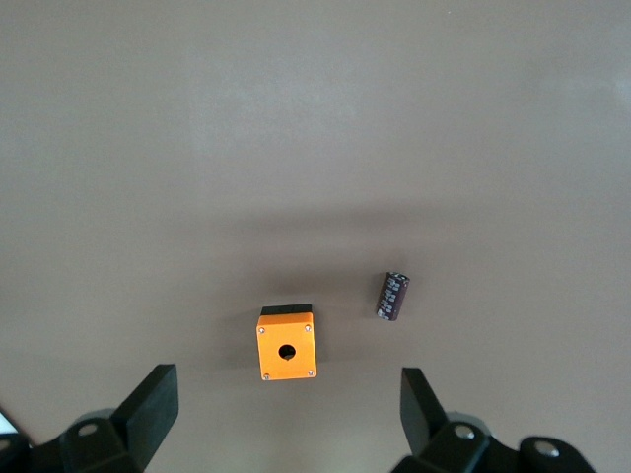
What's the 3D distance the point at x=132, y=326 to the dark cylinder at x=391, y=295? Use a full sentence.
The vector from the point at x=132, y=326 to the dark cylinder at x=391, y=295 has a length of 37.0 cm.
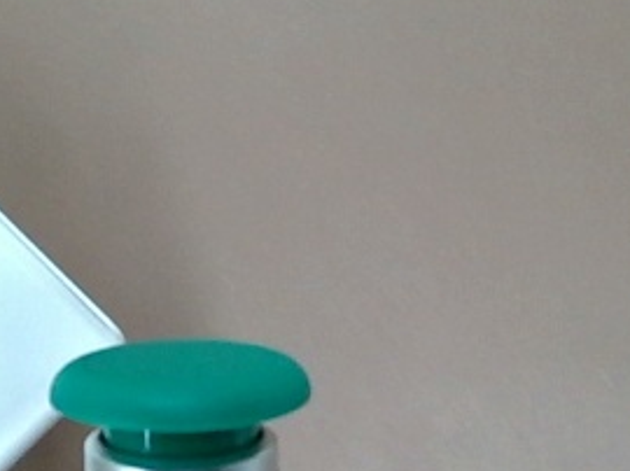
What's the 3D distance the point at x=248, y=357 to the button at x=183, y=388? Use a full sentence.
The vector from the point at x=248, y=357 to the button at x=183, y=388 has a length of 1.7 cm.
